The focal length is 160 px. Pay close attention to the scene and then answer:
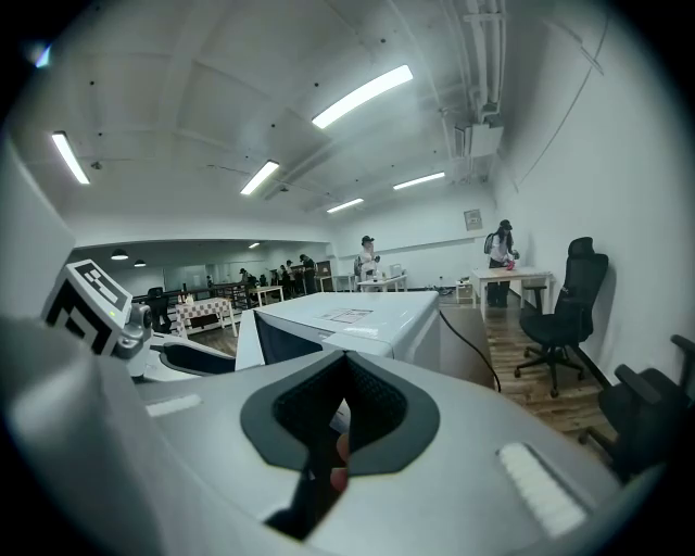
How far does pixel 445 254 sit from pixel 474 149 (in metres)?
2.91

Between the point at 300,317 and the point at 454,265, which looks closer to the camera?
the point at 300,317

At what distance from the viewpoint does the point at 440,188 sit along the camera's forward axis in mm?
4132

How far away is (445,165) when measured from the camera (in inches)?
126.70

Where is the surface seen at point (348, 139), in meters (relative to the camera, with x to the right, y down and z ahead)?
(-0.002, -2.488, 2.616)

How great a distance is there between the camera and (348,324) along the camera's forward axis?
0.24 m

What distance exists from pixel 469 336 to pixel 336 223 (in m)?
6.04

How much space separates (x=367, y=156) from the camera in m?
3.19

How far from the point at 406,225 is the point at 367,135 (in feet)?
9.60

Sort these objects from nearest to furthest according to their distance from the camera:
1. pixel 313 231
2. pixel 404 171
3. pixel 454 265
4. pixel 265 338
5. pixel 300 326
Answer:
pixel 300 326 < pixel 265 338 < pixel 404 171 < pixel 454 265 < pixel 313 231

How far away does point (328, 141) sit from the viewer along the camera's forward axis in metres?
2.66

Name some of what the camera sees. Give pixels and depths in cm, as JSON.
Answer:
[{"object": "microwave", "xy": [358, 320], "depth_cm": 24.9}]

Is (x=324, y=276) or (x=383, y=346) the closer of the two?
(x=383, y=346)

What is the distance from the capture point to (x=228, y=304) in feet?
8.50

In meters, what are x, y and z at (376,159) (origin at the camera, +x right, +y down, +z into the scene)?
(0.633, -2.529, 3.259)

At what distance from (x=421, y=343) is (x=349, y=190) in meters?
5.08

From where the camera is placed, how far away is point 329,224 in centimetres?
624.2

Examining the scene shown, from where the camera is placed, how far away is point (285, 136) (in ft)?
7.83
